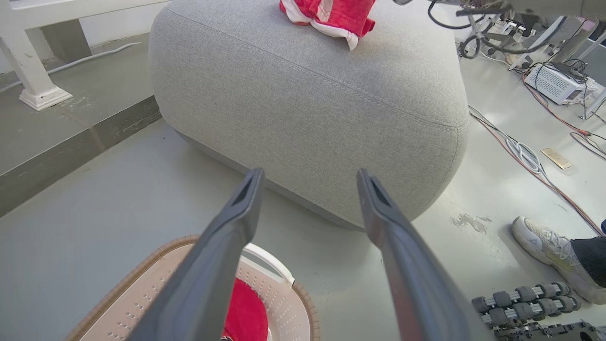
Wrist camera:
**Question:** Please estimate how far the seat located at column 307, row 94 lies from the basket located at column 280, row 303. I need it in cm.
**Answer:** 29.1 cm

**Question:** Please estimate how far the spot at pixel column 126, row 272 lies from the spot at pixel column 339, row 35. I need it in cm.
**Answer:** 49.2 cm

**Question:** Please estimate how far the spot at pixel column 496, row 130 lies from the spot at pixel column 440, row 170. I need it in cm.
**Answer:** 103.5 cm

